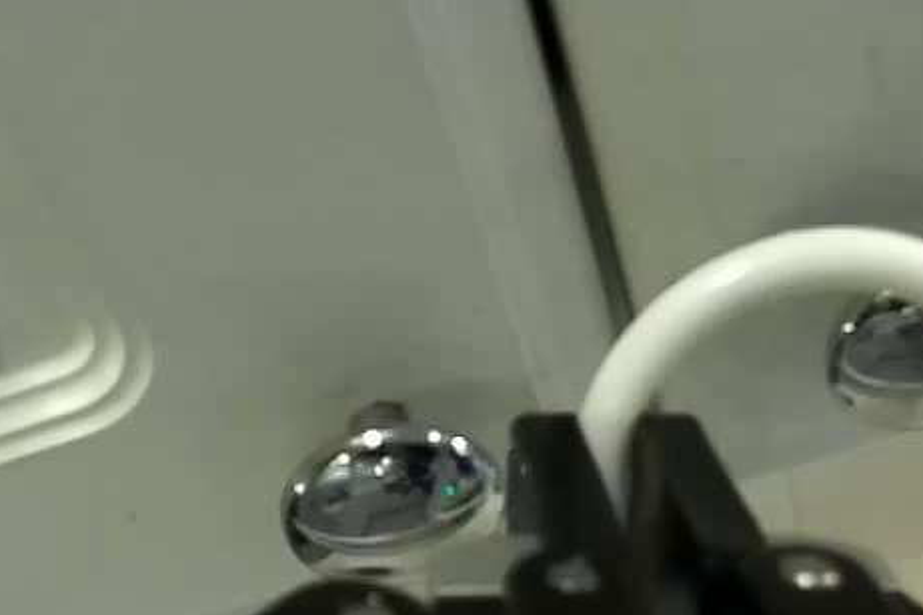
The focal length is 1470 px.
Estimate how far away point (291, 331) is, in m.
0.199
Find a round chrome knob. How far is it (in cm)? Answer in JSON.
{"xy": [393, 485], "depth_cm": 20.0}
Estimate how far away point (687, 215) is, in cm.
19.7
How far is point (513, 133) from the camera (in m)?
0.185
